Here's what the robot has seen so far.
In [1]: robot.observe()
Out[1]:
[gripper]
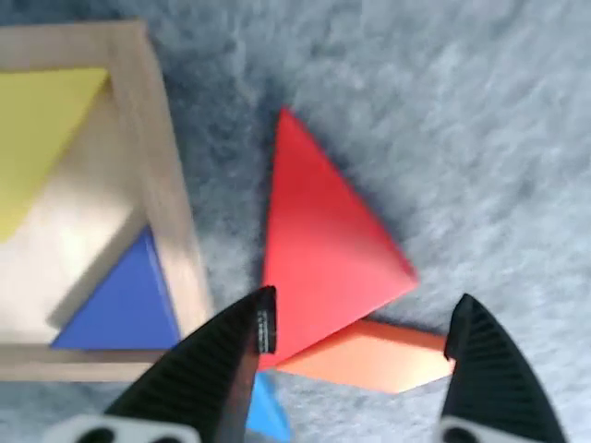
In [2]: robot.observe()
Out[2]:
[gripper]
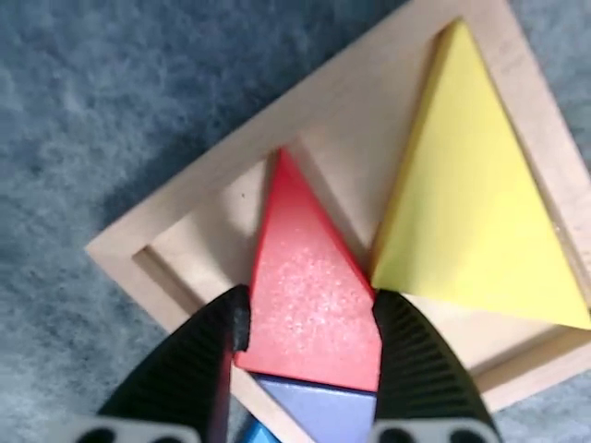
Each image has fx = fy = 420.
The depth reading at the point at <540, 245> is 11.5cm.
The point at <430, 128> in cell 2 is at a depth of 10.3cm.
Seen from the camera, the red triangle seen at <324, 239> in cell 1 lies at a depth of 12.5cm.
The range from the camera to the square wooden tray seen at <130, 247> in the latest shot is 11.6cm.
